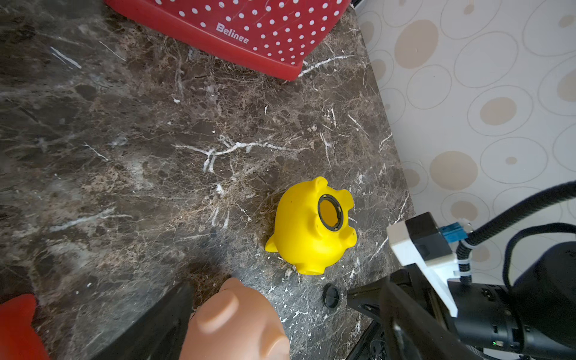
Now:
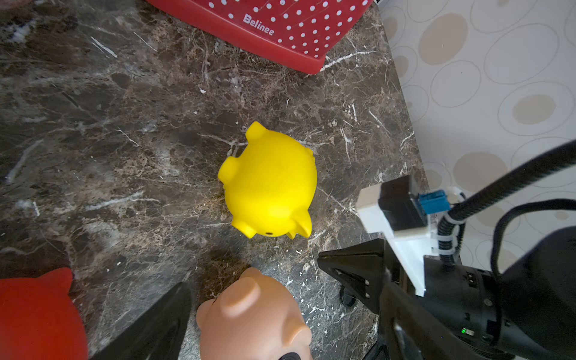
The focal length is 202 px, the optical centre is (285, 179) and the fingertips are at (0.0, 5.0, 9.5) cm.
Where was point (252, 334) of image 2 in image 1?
[230, 349]
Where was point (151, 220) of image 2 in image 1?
[123, 236]
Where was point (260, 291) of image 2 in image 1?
[238, 304]
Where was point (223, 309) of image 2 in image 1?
[200, 326]
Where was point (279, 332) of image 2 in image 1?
[257, 344]
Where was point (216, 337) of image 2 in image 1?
[193, 353]
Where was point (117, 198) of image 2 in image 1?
[85, 216]
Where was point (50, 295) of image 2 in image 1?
[11, 324]
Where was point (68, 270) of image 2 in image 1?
[32, 296]
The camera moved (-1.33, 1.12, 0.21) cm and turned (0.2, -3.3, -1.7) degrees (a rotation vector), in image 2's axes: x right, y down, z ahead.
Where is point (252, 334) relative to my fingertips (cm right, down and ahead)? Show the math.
Match in image 1: (230, 349)
Lens distortion: small
With the camera's turn undone = (230, 349) rotated by (-0.2, 3.3, 1.7) degrees = (237, 346)
Disparity in x = 237 − 252 = -15 px
Pixels from centre = 237 − 285 = -48 px
Depth = (focal length × move right − pixels from centre × move ahead) ÷ disparity = (202 × (-1.33) − (-48) × 0.21) ÷ (-15) = (-268.66 − (-10.08)) ÷ (-15) = -258.58 ÷ (-15) = 17.2 cm
Right of the camera ≈ -2.8 cm
Down from the camera ≈ 12.4 cm
From the fingertips = (right, down, depth) − fingertips = (-2.8, 12.4, 17.2) − (0.0, 5.0, 9.5) = (-2.8, 7.4, 7.7) cm
Between the fingers? no
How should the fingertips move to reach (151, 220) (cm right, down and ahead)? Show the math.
Match in image 1: (123, 236)
Lens distortion: small
With the camera's turn undone = (123, 236) rotated by (-0.2, 3.3, 1.7) degrees = (140, 230)
Disparity in x = 140 − 151 = -11 px
Pixels from centre = 140 − 285 = -145 px
Depth = (focal length × move right − pixels from centre × move ahead) ÷ disparity = (202 × (-1.33) − (-145) × 0.21) ÷ (-11) = (-268.66 − (-30.45)) ÷ (-11) = -238.21 ÷ (-11) = 21.7 cm
Right of the camera ≈ -14.4 cm
Down from the camera ≈ 4.0 cm
From the fingertips = (right, down, depth) − fingertips = (-14.4, 4.0, 21.7) − (0.0, 5.0, 9.5) = (-14.4, -1.0, 12.2) cm
Between the fingers? no
